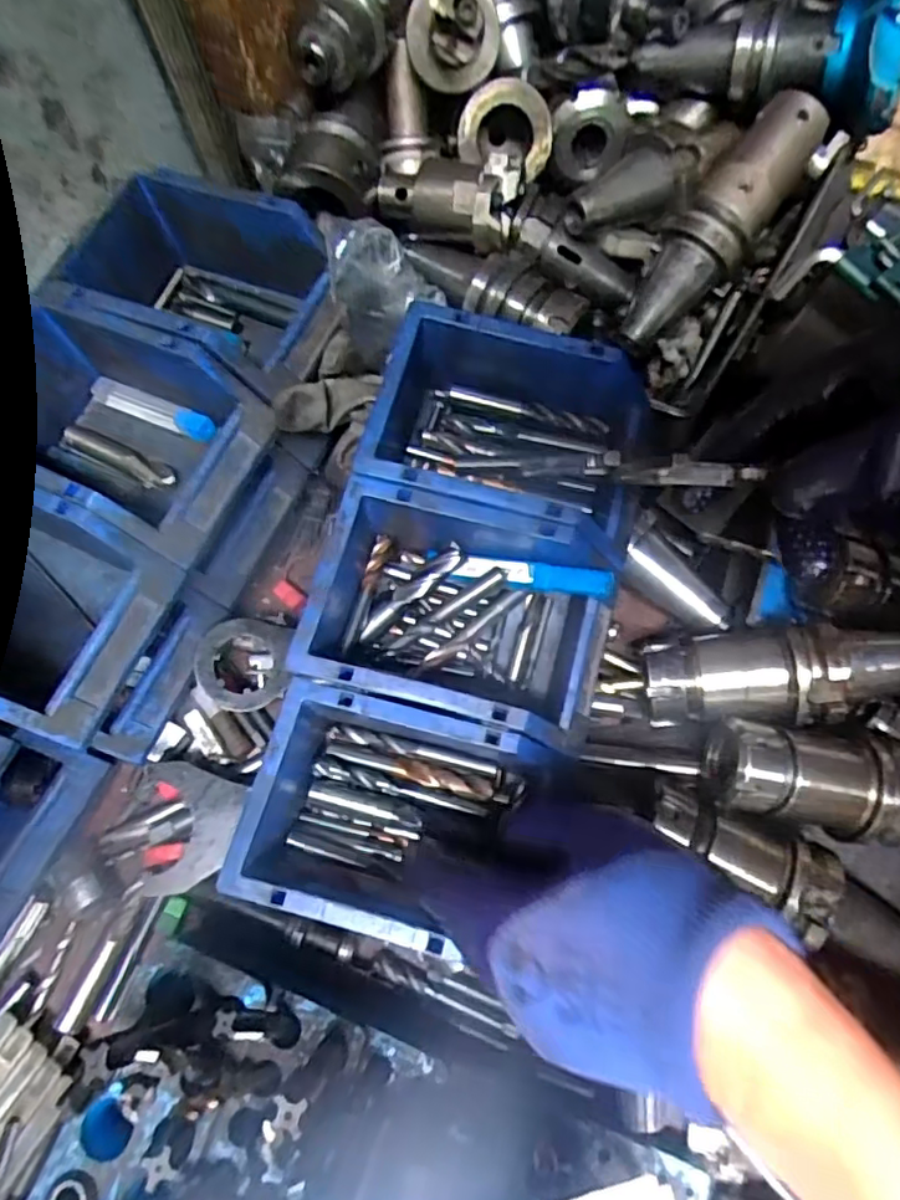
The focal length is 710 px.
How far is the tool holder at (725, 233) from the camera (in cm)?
46.0
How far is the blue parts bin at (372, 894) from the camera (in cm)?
36.5
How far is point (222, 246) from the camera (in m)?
0.405
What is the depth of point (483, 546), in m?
0.340
